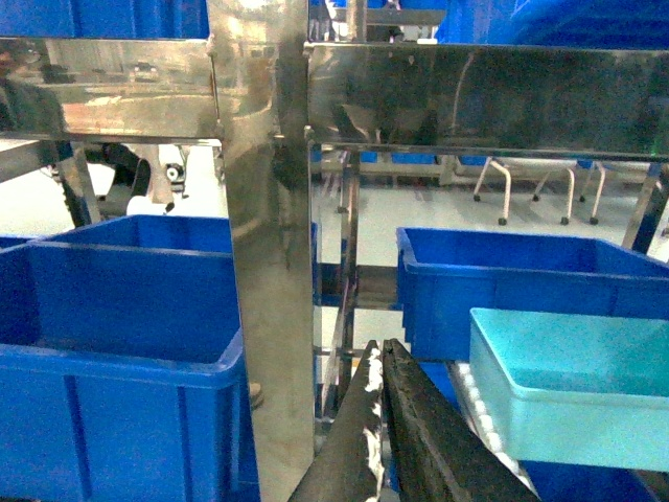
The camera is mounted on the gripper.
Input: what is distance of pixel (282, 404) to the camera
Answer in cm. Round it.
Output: 23 cm.
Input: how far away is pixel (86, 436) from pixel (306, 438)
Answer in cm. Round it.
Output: 27 cm.
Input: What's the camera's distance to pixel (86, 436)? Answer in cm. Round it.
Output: 39 cm.
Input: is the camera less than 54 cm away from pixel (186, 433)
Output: Yes.
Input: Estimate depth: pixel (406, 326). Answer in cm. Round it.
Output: 75 cm.
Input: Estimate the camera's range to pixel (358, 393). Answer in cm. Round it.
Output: 8 cm.
